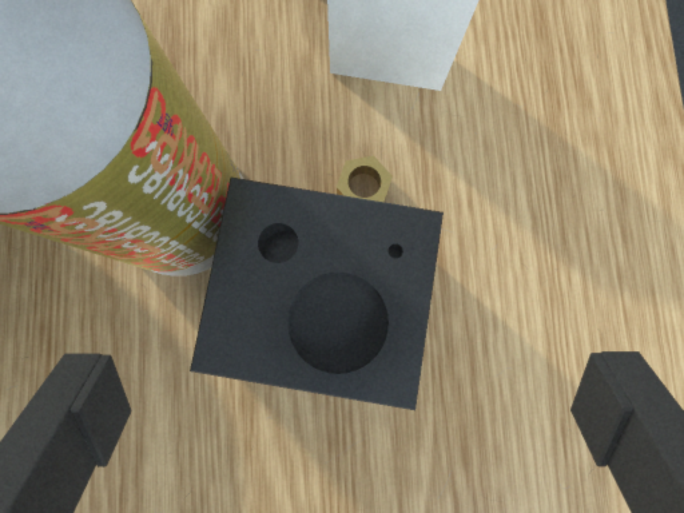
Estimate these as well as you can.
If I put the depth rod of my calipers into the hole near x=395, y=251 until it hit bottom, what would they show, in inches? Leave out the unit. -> 0.3
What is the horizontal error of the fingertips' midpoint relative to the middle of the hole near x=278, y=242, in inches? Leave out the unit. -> 1.7
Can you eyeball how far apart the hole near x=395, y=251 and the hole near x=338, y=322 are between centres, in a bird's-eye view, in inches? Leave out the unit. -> 1.0
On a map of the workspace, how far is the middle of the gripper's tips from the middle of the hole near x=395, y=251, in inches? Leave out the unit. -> 1.5
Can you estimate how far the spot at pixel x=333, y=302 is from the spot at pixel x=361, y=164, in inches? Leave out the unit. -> 2.7
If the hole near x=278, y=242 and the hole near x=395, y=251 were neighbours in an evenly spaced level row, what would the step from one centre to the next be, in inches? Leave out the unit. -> 1.3
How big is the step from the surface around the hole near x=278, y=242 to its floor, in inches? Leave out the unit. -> 0.5
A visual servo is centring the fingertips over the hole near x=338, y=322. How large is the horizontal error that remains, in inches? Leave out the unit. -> 0.6
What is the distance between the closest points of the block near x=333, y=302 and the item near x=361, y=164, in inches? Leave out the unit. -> 0.3
